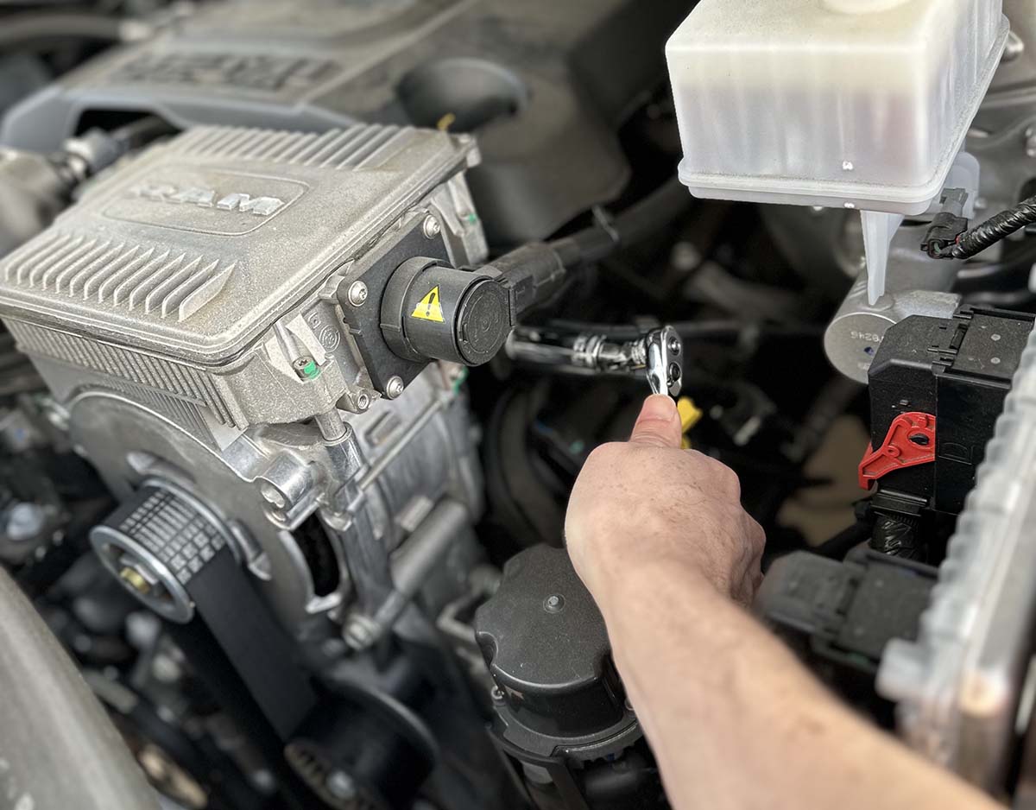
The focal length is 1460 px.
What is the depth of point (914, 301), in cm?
76.2
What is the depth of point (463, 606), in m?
0.944
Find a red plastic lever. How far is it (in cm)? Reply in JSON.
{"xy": [900, 447], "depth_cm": 74.1}
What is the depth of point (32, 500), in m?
1.008
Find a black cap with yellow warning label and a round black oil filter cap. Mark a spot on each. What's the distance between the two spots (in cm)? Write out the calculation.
Black cap with yellow warning label: pixel (445, 313), depth: about 73.6 cm
Round black oil filter cap: pixel (551, 659), depth: about 73.6 cm
Offset across the image: about 18.3 cm
Depth offset = 73.6 - 73.6 = 0.0 cm
Total distance = sqrt(offset across the image^2 + depth offset^2) = sqrt(18.3^2 + 0.0^2) = 18.3 cm
